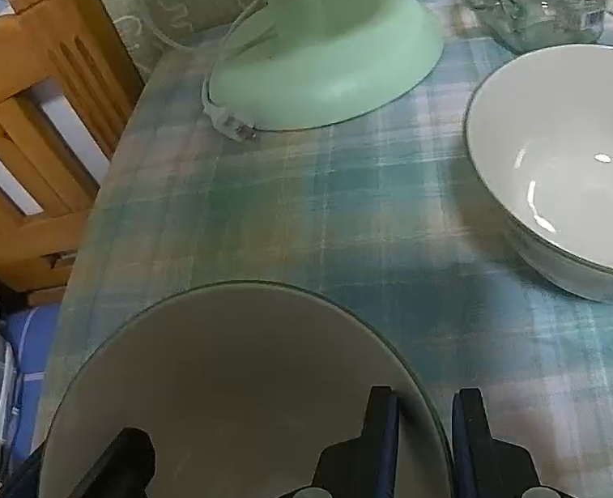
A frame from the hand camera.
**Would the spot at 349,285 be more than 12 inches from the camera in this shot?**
Nope.

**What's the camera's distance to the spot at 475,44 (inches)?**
The depth is 12.5 inches.

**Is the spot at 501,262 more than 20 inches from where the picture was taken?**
Nope.

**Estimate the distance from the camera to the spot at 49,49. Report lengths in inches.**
Approximately 16.2 inches.

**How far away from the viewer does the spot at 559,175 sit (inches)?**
7.8 inches, roughly.

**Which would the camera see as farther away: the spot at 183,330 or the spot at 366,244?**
The farther one is the spot at 366,244.

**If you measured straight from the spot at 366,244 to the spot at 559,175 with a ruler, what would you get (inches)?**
My estimate is 3.8 inches.

